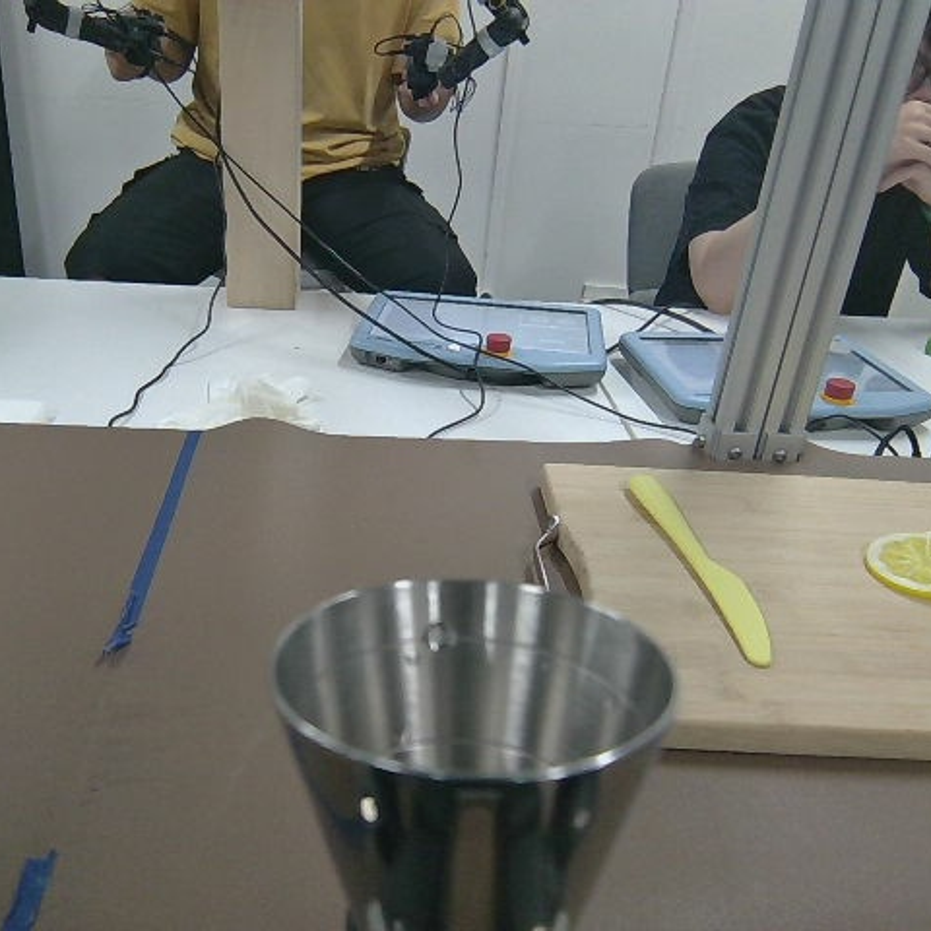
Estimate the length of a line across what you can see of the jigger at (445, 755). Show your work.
Real span ≈ 3.9 cm
Opposite edges: (295, 755), (654, 755)
Span in pixels = 654 − 295 = 359 px
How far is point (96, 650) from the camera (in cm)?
42.9
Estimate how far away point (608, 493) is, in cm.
55.7
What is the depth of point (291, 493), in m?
0.57
